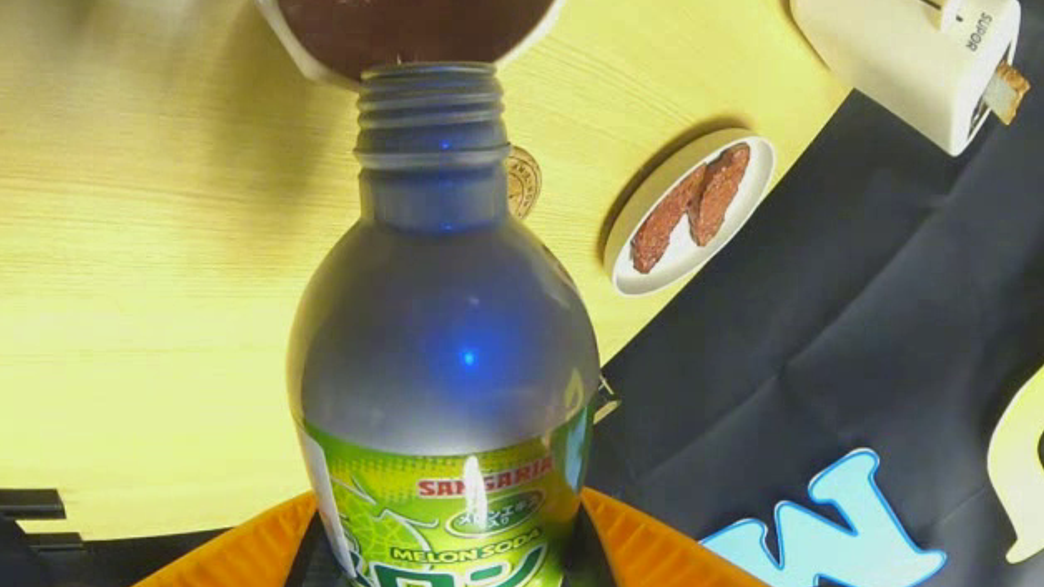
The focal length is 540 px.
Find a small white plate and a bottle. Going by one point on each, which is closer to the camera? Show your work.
Small white plate: pixel (685, 256), depth ~ 53.7 cm
Bottle: pixel (443, 336), depth ~ 8.4 cm
Comparison: 8.4 < 53.7
Closer: bottle
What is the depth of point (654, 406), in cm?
74.4
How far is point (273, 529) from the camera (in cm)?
11.4
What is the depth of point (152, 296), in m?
0.269
